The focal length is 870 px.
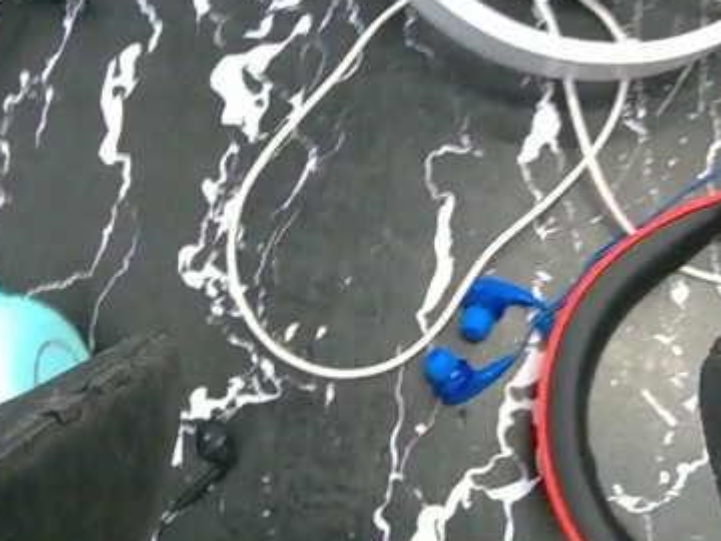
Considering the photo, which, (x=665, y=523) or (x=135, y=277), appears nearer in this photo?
(x=665, y=523)

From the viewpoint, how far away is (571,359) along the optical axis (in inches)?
11.40

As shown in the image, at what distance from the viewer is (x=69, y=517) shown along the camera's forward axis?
0.112 meters

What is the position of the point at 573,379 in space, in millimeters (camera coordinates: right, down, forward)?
(73, 37, 288)

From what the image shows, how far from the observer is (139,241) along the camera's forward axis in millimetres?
359

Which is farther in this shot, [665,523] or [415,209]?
[415,209]

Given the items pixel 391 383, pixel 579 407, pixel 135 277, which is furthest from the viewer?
pixel 135 277

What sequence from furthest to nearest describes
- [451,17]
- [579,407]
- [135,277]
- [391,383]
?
[135,277] > [391,383] > [451,17] > [579,407]

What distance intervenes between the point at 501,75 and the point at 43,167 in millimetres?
194

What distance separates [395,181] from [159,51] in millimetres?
118

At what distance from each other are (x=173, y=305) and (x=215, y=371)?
32 mm

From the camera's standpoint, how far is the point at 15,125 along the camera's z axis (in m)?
0.378

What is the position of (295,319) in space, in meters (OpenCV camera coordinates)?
(-0.024, 0.019, 0.343)

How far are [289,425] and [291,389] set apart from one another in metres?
0.014

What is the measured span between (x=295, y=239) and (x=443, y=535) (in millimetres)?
127

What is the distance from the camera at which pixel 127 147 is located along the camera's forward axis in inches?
14.51

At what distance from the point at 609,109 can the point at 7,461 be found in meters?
0.294

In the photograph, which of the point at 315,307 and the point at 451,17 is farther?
the point at 315,307

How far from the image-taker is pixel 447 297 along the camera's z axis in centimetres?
33.6

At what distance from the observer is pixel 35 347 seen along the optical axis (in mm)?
297

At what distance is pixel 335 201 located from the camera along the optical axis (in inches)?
13.81

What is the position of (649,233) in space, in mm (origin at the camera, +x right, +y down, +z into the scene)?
(101, -13, 293)

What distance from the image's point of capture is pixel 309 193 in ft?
1.159
